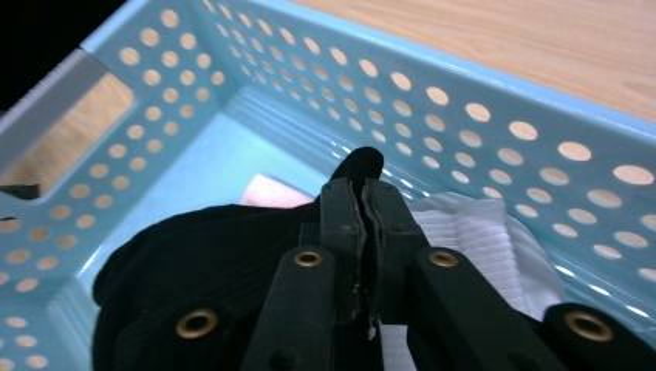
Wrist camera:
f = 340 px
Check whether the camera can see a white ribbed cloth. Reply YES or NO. YES
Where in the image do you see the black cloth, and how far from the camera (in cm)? 200,248, 16.6cm
